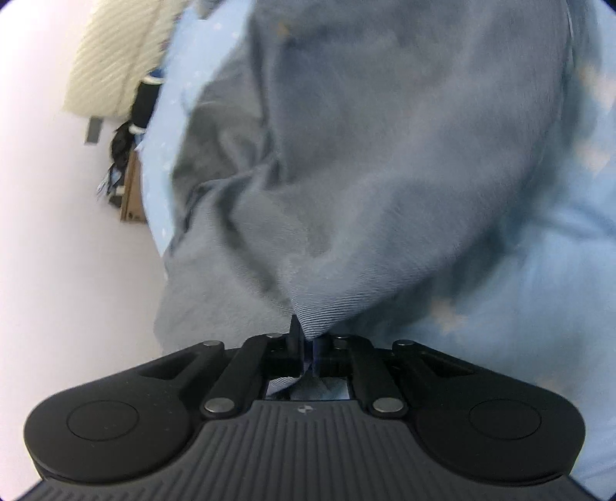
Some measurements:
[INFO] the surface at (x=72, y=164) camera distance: 1.2 meters
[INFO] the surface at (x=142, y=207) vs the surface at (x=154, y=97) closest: The surface at (x=154, y=97)
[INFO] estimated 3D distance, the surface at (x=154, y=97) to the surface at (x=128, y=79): 0.3 meters
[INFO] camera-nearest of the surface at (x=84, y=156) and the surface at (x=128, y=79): The surface at (x=128, y=79)
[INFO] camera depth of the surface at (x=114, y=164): 1.2 meters
